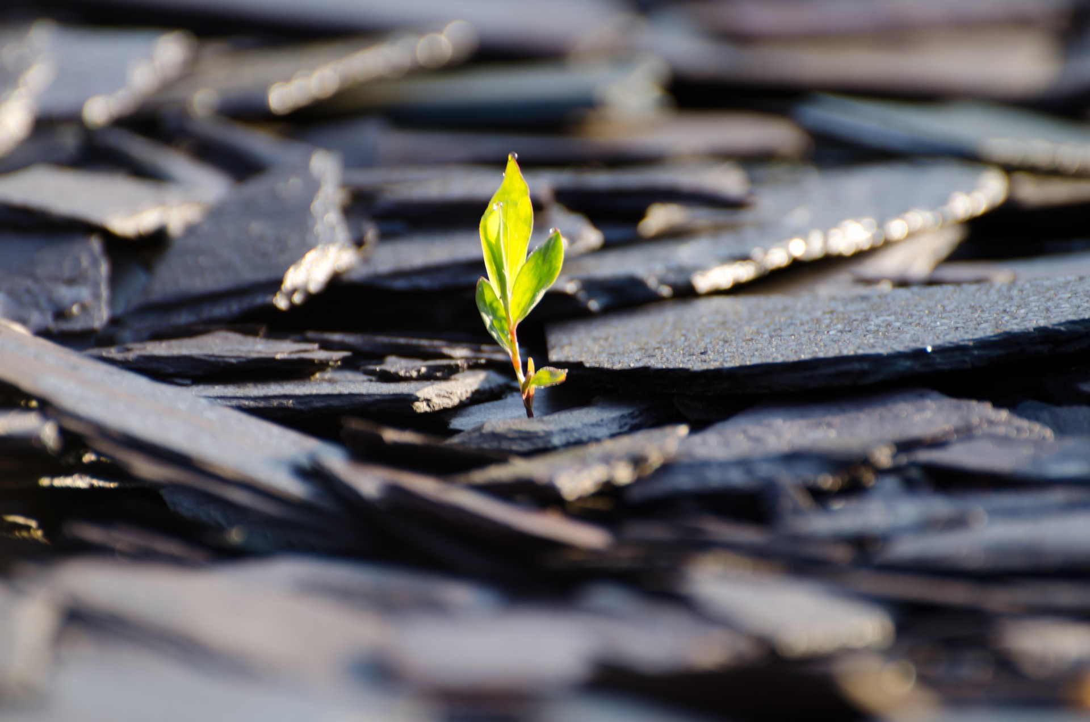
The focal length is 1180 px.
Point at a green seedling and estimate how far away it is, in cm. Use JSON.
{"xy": [516, 275], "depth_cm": 16.8}
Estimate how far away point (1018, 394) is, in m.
0.175
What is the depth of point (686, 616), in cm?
14.1
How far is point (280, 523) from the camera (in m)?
0.158
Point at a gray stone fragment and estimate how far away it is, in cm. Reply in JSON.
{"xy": [789, 227], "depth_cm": 22.1}
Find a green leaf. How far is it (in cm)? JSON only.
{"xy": [507, 230], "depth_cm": 16.6}
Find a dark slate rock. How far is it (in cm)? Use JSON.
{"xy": [571, 146], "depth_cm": 26.8}
